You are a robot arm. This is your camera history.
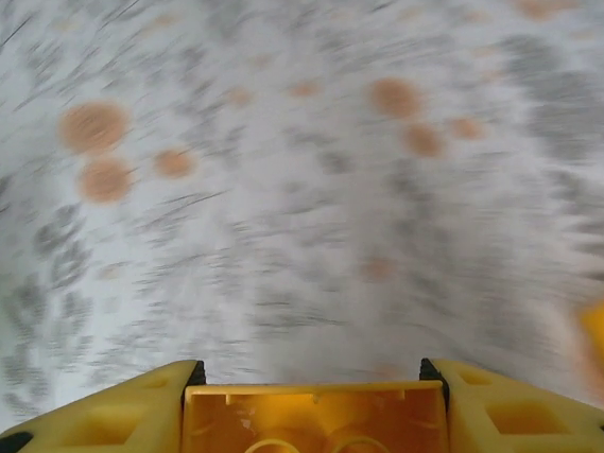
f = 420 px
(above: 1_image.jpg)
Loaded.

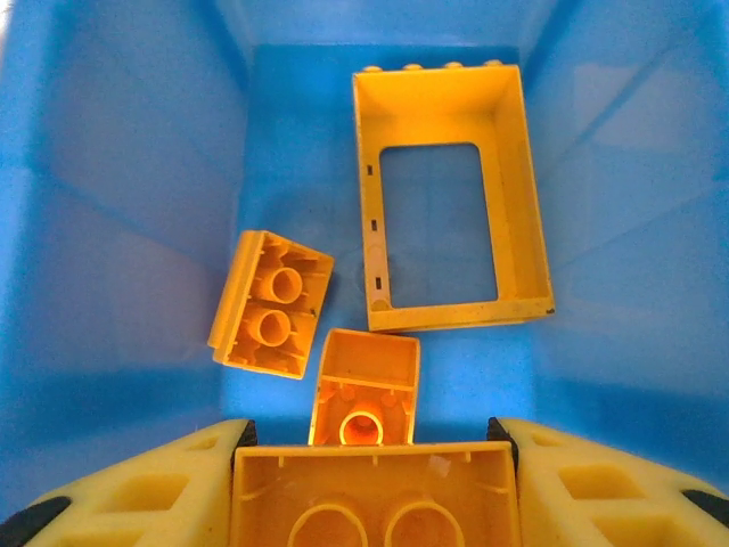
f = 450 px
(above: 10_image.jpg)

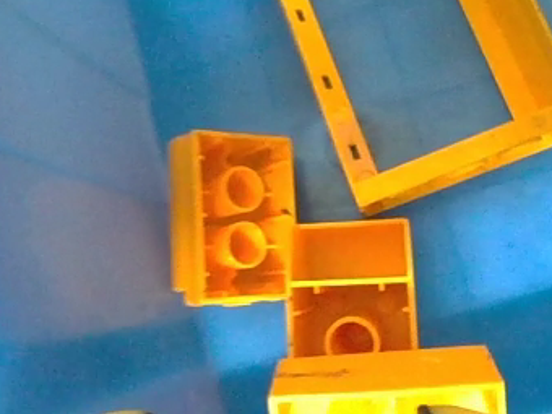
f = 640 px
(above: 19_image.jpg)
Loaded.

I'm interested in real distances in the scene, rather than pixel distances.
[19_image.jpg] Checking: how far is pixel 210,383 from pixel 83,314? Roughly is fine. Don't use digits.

Seven centimetres

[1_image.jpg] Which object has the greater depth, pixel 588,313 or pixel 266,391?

Pixel 588,313

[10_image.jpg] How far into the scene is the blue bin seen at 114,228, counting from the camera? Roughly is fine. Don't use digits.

Eleven centimetres

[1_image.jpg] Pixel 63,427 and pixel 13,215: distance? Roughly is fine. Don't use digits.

Twenty centimetres

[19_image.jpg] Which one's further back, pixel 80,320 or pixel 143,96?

Pixel 143,96

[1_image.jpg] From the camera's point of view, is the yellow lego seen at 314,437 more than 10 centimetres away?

Nope

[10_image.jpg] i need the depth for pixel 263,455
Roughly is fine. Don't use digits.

Seven centimetres

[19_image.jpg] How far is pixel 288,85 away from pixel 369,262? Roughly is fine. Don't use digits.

Seven centimetres

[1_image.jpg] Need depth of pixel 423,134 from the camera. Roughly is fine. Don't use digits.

Twenty-nine centimetres

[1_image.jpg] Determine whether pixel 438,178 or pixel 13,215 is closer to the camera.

Pixel 13,215

